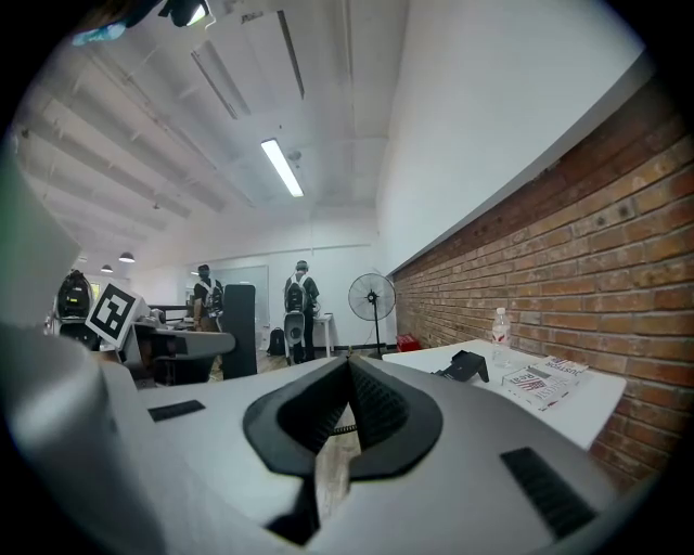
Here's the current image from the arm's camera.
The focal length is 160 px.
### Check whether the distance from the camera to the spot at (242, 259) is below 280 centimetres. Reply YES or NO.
NO

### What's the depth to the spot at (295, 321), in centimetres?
238.1 centimetres

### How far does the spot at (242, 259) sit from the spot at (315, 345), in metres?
2.715 metres

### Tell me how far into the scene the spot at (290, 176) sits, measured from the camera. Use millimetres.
2189 millimetres

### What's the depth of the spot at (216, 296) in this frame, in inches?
88.2 inches

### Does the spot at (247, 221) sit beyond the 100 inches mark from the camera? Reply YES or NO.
YES

